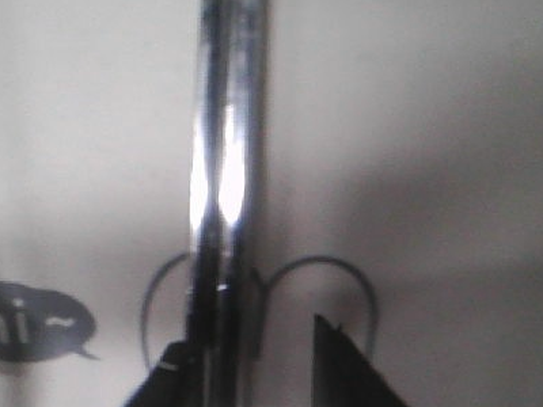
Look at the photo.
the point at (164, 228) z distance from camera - 13.4 centimeters.
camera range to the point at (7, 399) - 14.7 centimeters.
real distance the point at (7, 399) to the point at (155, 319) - 4.0 centimeters.
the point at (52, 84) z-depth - 12.9 centimeters.
